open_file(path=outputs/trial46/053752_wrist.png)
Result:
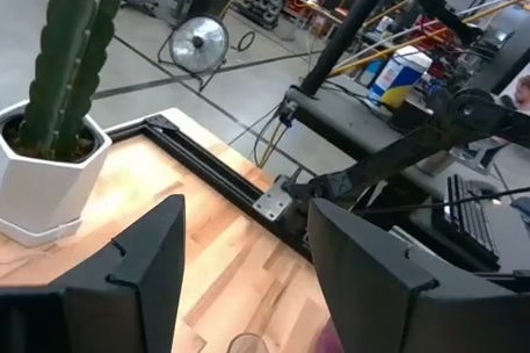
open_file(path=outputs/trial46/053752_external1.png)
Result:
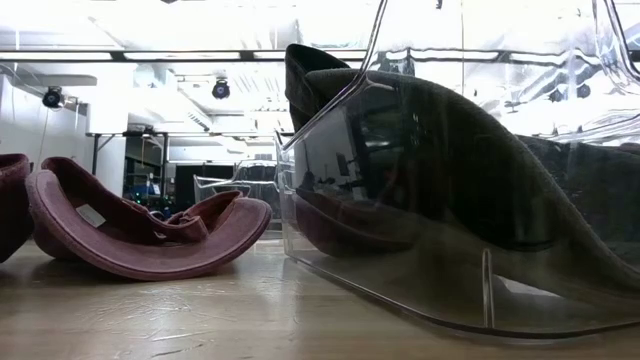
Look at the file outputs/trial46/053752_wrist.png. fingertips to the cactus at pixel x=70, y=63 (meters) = 0.341
